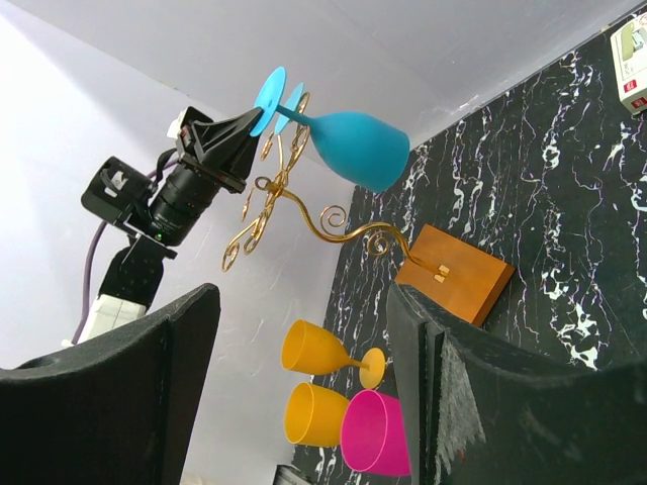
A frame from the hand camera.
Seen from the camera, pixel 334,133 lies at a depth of 43 centimeters.
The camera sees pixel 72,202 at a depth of 78 centimeters.
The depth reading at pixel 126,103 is 87 centimeters.
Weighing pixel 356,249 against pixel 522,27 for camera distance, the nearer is pixel 522,27.
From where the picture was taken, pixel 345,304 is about 90 centimeters away.
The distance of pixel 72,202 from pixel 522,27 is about 86 centimeters.
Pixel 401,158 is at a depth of 45 centimeters.
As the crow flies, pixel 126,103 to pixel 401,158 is 70 centimeters.
